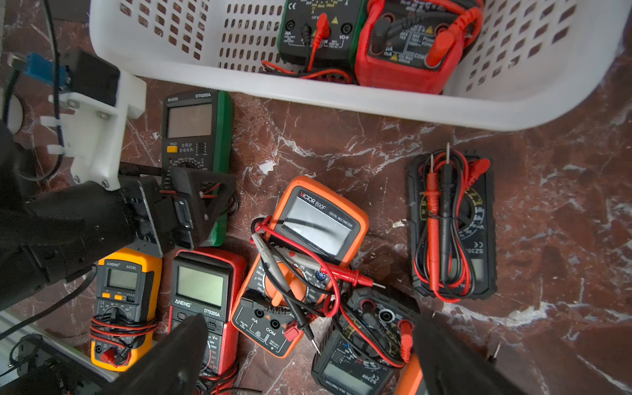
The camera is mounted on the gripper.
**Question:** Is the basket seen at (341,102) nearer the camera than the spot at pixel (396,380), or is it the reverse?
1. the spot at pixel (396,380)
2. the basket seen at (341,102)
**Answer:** 2.

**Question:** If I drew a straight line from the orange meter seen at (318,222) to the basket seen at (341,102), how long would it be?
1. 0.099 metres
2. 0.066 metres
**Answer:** 1.

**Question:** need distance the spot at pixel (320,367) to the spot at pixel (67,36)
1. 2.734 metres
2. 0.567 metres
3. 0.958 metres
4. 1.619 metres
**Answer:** 2.

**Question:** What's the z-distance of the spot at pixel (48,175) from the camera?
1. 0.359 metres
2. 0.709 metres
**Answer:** 1.

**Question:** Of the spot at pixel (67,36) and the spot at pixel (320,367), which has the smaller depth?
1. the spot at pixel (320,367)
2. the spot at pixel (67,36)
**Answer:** 1.

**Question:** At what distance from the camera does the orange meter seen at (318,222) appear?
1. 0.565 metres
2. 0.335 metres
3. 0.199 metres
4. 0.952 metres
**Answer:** 3.

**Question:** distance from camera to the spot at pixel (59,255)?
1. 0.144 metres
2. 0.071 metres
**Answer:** 1.

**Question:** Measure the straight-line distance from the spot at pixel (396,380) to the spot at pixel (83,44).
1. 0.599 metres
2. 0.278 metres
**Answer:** 1.

